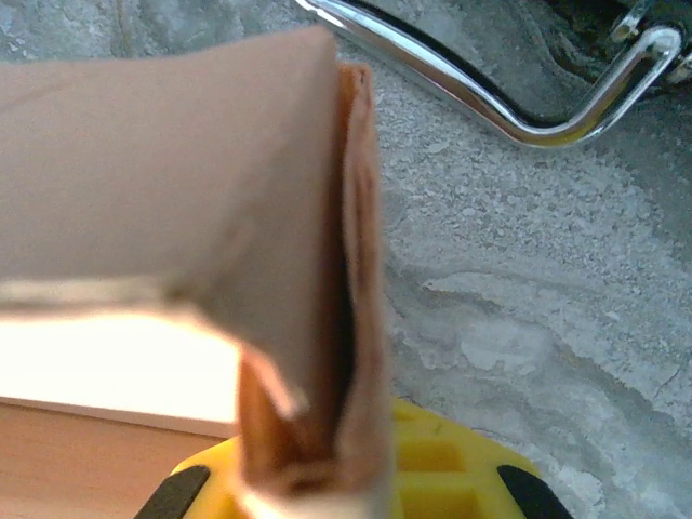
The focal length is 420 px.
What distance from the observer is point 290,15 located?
127mm

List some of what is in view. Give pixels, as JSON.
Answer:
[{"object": "box", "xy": [217, 184]}]

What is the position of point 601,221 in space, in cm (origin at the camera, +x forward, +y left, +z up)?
(11.7, -7.1, 1.1)

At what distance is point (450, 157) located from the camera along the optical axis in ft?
0.40

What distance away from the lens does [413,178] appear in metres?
0.12

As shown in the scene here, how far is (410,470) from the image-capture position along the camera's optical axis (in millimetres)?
73

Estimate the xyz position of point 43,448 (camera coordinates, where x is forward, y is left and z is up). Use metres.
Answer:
(0.127, 0.092, -0.057)

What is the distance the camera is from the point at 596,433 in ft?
0.38

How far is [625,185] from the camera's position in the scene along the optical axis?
0.382 ft

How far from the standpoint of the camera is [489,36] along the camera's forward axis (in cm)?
12.1

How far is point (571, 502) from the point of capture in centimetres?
11.4

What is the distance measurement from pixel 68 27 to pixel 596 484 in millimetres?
207

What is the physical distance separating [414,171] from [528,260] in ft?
0.13

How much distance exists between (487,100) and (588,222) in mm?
44
